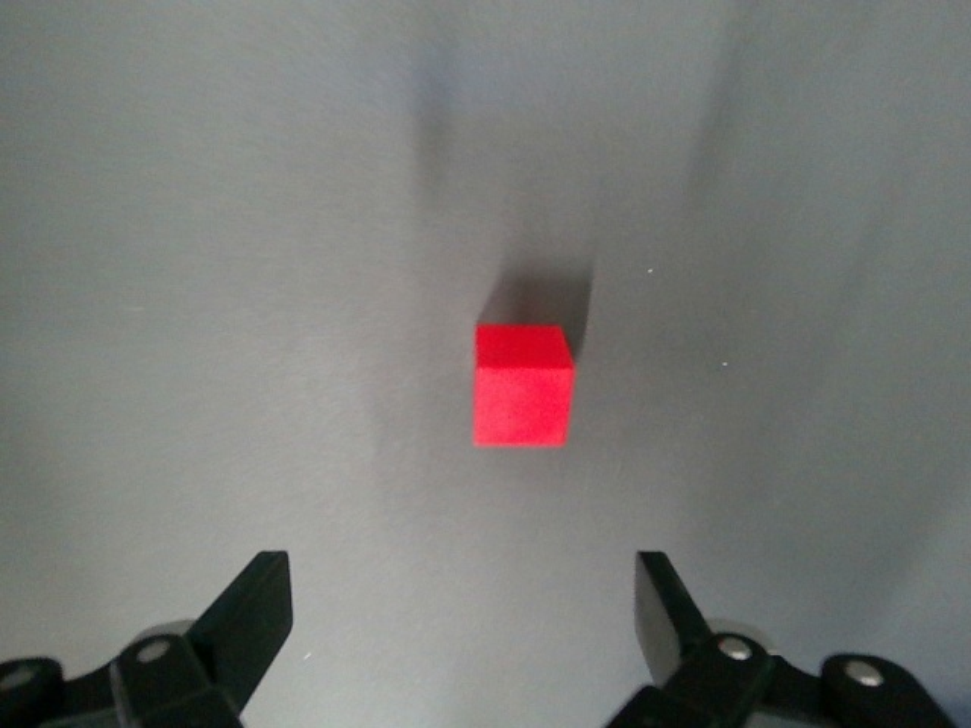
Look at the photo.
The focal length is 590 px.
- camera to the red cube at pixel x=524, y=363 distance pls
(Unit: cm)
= 21.6
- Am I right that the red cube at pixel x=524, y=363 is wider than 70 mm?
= no
